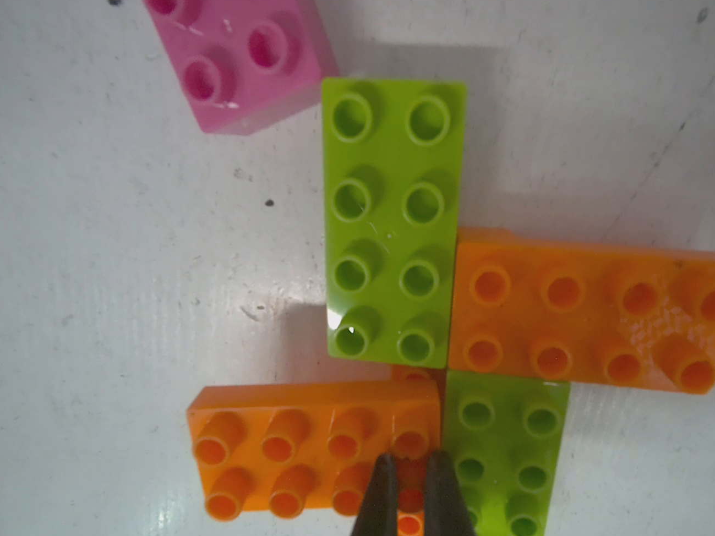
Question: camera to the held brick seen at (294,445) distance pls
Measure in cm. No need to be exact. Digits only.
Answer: 9

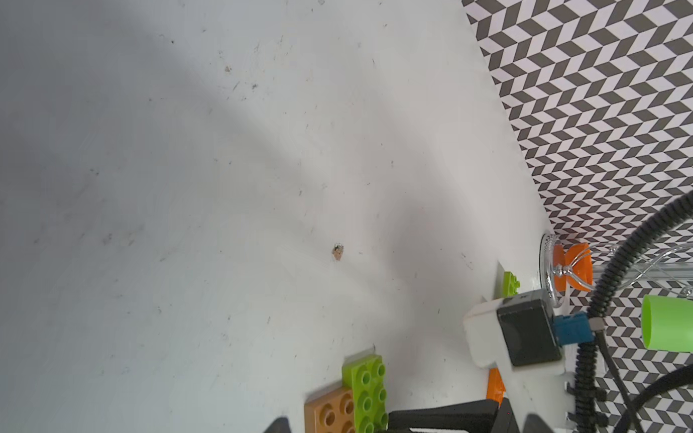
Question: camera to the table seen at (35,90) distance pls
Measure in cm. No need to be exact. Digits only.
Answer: 14

